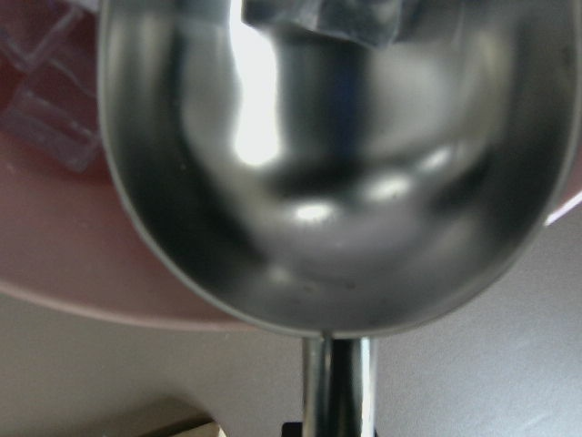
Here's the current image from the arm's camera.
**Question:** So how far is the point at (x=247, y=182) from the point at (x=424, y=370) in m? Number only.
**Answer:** 0.174

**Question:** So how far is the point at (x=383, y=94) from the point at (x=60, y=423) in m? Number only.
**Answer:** 0.222

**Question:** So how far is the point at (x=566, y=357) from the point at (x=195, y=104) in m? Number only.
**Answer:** 0.251

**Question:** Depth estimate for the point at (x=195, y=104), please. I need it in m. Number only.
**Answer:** 0.105

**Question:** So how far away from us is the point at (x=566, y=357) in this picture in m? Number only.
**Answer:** 0.240

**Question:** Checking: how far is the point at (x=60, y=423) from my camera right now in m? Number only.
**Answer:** 0.212

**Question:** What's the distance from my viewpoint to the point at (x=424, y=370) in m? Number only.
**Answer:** 0.230

